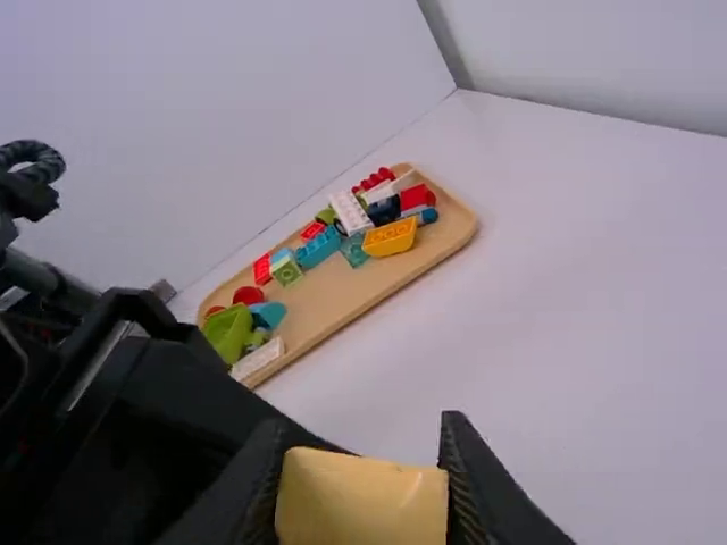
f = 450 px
[INFO] distance from camera to the surface at (633,432): 0.244 metres
[INFO] sensor-to-yellow block @ (360,500) distance: 0.081 metres
[INFO] depth to the surface at (529,153): 0.509 metres
[INFO] the surface at (543,274) z distance from camera: 0.365 metres
[INFO] the surface at (498,374) z distance from camera: 0.319 metres
[INFO] Euclidean the yellow block @ (360,500)–the surface at (529,153): 0.503 metres
[INFO] the surface at (161,253) or the surface at (82,363) farther away: the surface at (161,253)
[INFO] the surface at (691,184) observed depth: 0.349 metres
